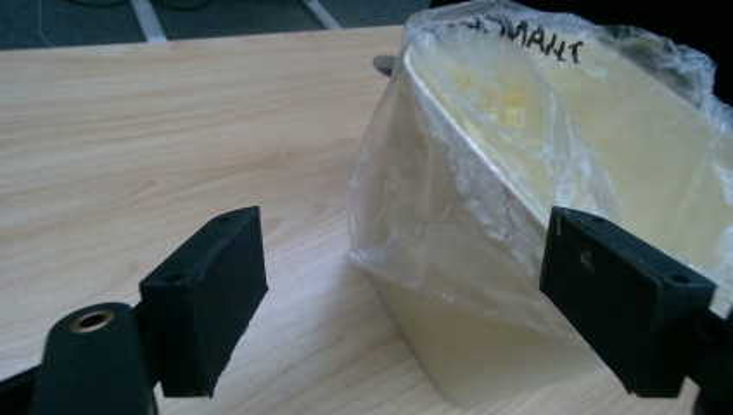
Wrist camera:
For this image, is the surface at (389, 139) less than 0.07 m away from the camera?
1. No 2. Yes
1. No
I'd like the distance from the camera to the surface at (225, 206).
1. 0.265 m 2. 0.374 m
1. 0.265 m
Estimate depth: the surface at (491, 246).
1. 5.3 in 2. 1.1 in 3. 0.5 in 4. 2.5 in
1. 5.3 in
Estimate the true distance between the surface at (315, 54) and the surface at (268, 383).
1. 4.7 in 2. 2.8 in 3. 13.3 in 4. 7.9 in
3. 13.3 in
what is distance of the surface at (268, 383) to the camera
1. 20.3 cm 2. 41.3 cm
1. 20.3 cm
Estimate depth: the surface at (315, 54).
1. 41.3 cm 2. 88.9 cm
1. 41.3 cm
